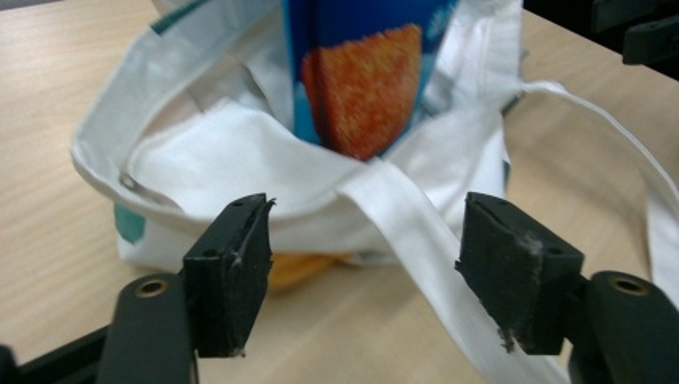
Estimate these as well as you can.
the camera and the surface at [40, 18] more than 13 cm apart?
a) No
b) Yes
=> b) Yes
